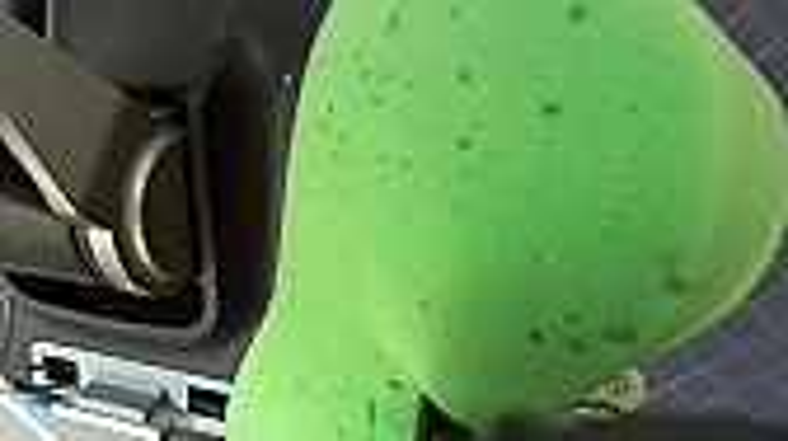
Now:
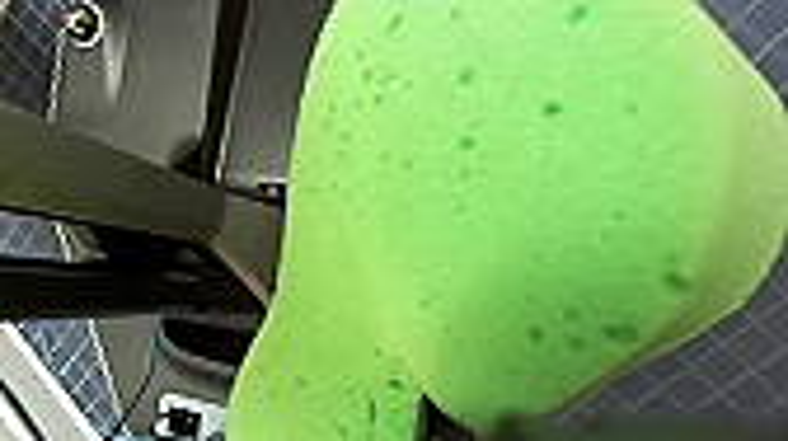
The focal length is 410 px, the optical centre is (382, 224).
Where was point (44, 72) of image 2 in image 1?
out of view
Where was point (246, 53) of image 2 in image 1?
out of view
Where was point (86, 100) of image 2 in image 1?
out of view
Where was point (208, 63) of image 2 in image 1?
out of view
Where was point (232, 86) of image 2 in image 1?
out of view
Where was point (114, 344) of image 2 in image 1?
out of view
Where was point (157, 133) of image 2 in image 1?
out of view
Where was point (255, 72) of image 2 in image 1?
out of view
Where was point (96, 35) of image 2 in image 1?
out of view
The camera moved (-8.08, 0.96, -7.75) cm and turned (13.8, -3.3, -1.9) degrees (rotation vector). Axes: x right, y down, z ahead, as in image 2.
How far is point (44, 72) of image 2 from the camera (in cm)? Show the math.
Match in image 1: out of view, so can't triangulate
Depth: about 67.6 cm
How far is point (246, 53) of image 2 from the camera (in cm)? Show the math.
Match in image 1: out of view, so can't triangulate
Depth: about 47.5 cm
